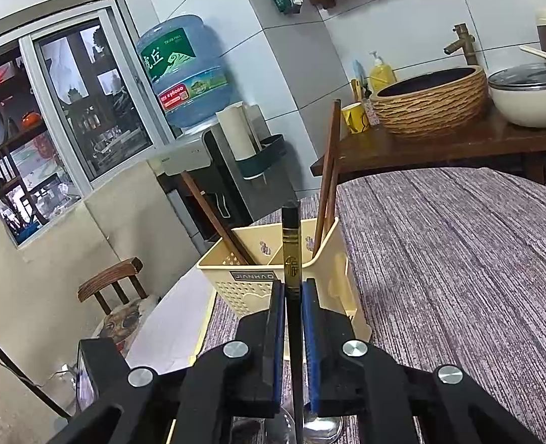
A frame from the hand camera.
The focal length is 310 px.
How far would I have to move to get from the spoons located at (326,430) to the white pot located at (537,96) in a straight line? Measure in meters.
Approximately 0.733m
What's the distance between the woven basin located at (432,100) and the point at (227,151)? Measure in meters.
Approximately 0.624m
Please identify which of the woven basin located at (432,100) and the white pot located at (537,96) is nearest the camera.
The white pot
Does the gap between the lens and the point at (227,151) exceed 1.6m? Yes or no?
No
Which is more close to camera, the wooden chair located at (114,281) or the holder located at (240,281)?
The holder
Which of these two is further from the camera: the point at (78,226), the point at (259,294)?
The point at (78,226)
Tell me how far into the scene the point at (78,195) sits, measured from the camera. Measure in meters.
Approximately 0.970m
